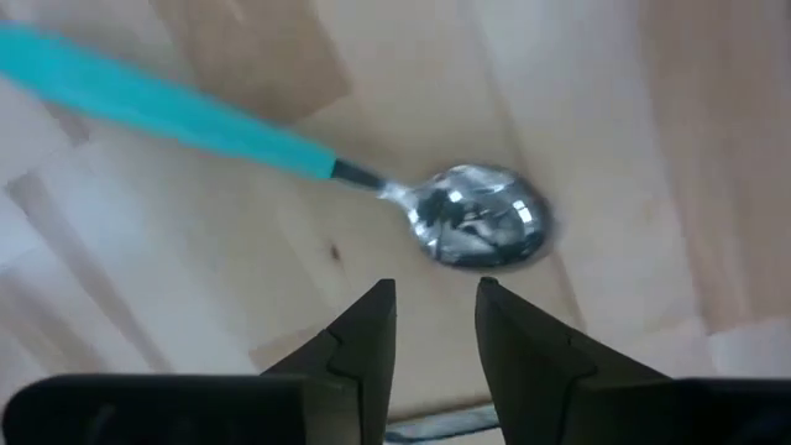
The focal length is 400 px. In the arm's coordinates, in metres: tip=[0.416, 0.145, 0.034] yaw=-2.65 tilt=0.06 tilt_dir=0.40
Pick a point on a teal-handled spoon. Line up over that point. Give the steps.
Teal-handled spoon: at (481, 231)
Going straight down, the gripper lands at: (432, 237)
Error right in the picture: about 0.018 m
Error up in the picture: about 0.003 m
Picture right, in the arm's axes = (cos(yaw), sin(yaw)) = (cos(-2.65), sin(-2.65)) = (-0.882, -0.472)
Picture up, in the arm's axes = (-sin(yaw), cos(yaw)) = (0.472, -0.882)
Move = error right * picture right + error up * picture up = 0.018 * (-0.882, -0.472) + 0.003 * (0.472, -0.882) = (-0.014, -0.011) m
Goal = tip + move = (0.416, 0.145) + (-0.014, -0.011) = (0.402, 0.134) m
Length of the move = sqrt((-0.014)^2 + (-0.011)^2) = 0.018 m
Lined up to begin with (within 0.02 m)? 0.018 < 0.02, so yes
